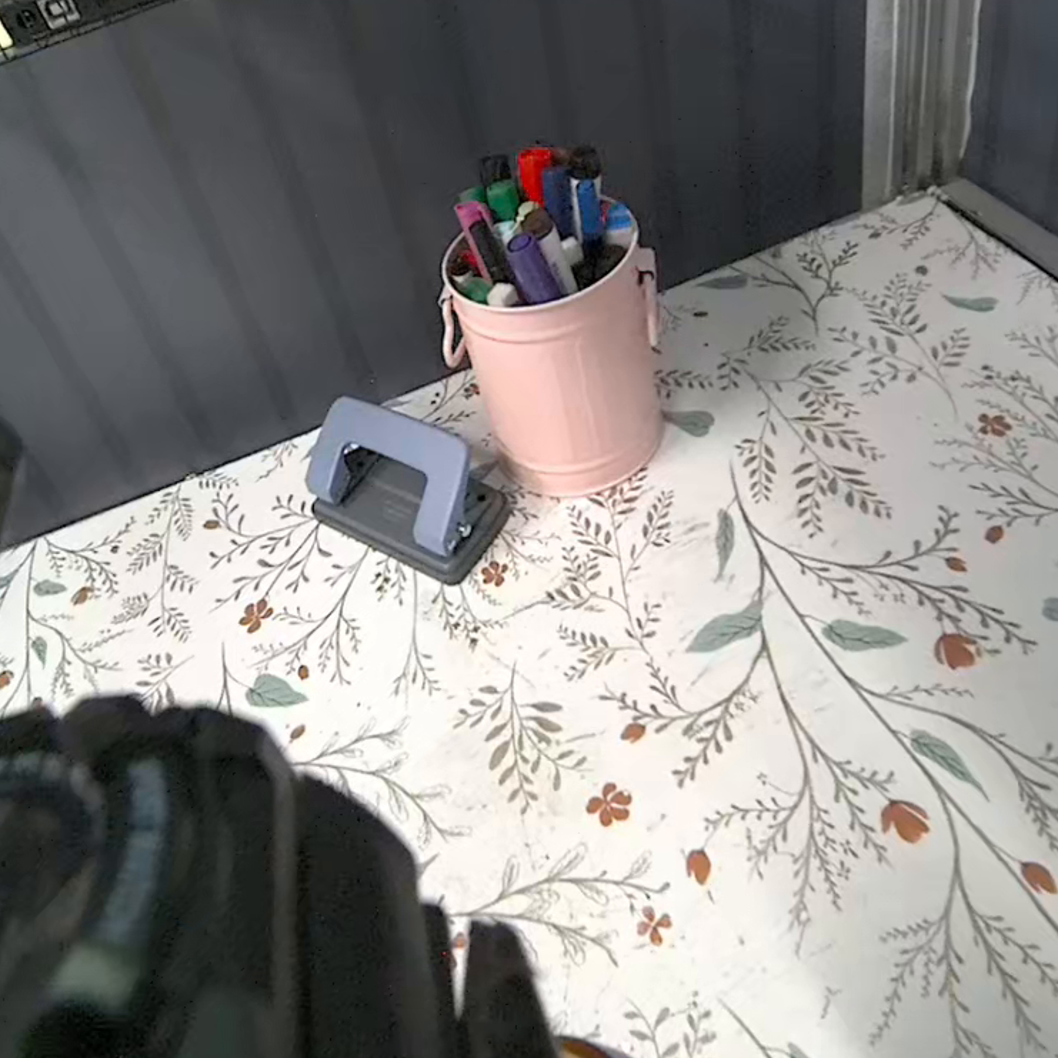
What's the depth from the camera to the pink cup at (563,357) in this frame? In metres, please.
0.445 m
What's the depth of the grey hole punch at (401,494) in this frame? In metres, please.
0.511 m
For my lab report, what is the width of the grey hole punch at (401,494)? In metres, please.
0.068 m
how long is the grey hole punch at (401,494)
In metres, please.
0.111 m
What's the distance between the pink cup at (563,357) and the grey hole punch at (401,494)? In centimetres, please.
12.0 cm
